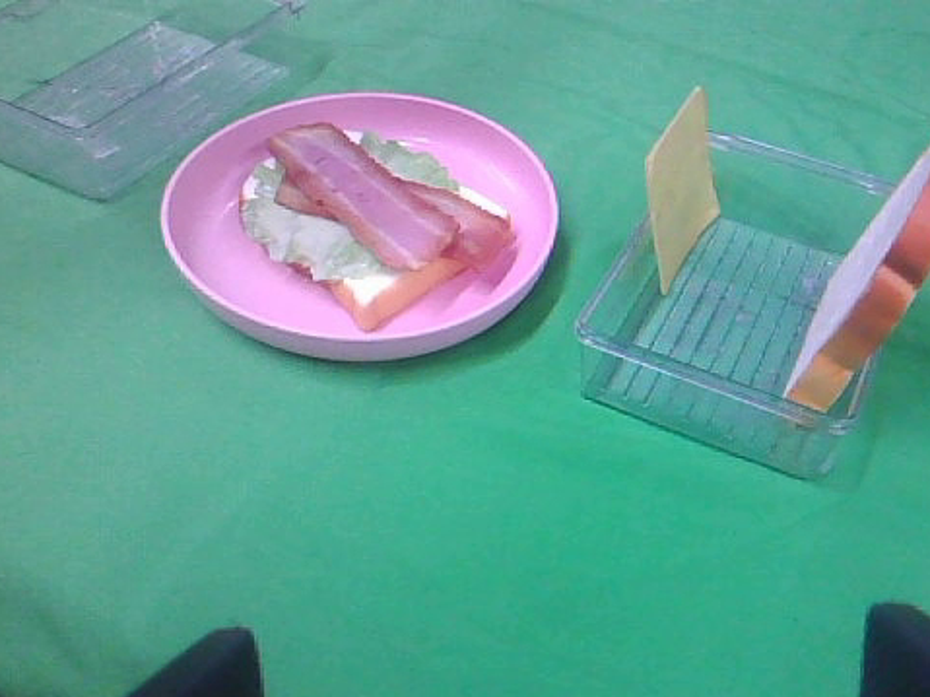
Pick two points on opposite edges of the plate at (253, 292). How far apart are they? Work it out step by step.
True span ≈ 20.0 cm
Edge pixels: (162, 227), (556, 227)
Apparent span = 556 - 162 = 394 px
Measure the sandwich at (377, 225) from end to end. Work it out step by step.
True span ≈ 12.9 cm
Edge pixels: (268, 140), (447, 280)
Apparent span = sqrt((447 - 268)^2 + (280 - 140)^2) = 227 px
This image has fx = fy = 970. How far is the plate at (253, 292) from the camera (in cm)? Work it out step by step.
Depth = focal length * true span / apparent span = 970 * 20.0 / 394 = 49.2 cm
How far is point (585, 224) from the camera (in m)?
0.563
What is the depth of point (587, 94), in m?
0.653
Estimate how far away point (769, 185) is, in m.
0.584
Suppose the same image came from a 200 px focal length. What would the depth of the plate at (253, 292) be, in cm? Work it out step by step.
Depth = focal length * true span / apparent span = 200 * 20.0 / 394 = 10.2 cm
